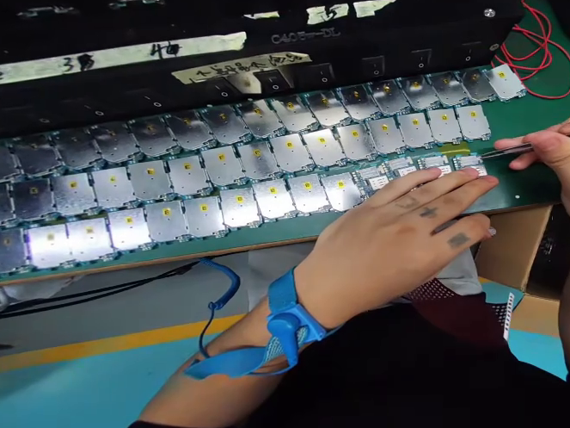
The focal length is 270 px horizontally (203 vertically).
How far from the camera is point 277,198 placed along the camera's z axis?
20.4 centimetres

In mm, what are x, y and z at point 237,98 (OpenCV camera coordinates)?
(-30, -105, 212)

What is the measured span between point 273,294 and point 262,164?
11.2 cm

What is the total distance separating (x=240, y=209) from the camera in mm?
212

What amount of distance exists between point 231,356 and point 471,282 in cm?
30.6

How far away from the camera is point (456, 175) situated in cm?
15.2

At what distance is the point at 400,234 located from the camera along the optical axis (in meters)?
0.132

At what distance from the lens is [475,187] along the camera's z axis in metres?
0.142

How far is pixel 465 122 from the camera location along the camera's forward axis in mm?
160

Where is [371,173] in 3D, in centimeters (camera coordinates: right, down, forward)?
(5.6, -3.7, 18.4)

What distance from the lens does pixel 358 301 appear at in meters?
0.159

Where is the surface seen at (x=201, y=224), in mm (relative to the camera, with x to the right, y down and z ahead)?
(-48, 9, 220)

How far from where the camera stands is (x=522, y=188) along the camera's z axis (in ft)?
0.536

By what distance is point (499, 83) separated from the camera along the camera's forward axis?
0.493 ft
